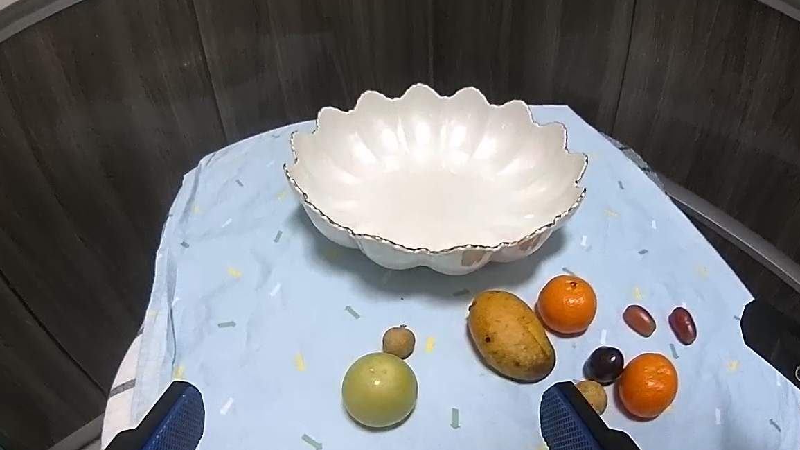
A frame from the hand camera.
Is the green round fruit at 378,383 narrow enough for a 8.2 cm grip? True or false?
true
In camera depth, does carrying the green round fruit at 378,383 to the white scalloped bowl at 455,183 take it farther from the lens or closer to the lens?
farther
